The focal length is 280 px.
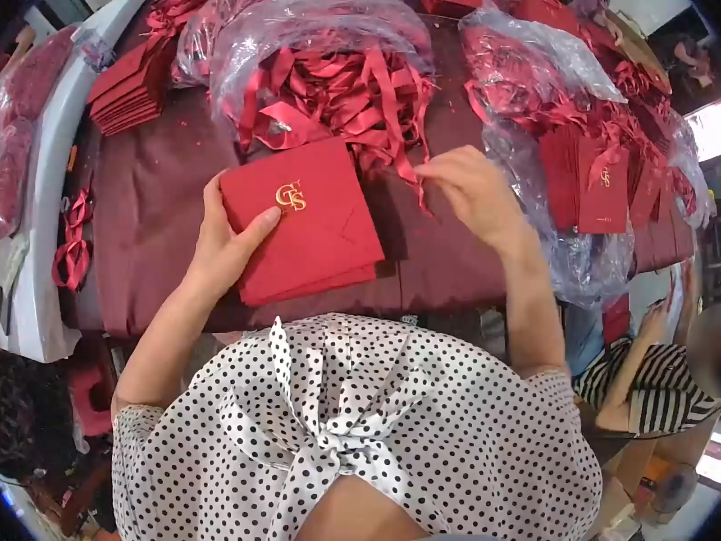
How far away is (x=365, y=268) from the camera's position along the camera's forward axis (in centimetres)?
27.0

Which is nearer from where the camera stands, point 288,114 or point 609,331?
point 288,114

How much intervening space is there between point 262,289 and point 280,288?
1.9 centimetres

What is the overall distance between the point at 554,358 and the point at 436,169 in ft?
0.90

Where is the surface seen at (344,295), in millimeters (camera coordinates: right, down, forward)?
(-18, 29, 320)

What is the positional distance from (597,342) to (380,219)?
0.79 m

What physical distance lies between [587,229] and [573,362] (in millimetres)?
566

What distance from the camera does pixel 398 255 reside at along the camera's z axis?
322 millimetres

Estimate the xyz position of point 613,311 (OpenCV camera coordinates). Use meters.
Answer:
(0.769, 0.127, 0.567)

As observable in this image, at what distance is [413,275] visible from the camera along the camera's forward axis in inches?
12.76

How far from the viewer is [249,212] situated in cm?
25.5

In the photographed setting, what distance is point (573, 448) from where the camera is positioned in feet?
0.41

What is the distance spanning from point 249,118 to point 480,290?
0.34 meters

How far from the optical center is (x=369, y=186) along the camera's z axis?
1.049 ft

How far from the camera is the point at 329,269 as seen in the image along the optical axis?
26.2 centimetres

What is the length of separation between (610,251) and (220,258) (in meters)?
0.58

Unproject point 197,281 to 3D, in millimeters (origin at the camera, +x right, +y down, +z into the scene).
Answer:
(-148, 10, 220)

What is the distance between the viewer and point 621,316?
0.56m

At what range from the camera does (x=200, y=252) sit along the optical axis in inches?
8.98
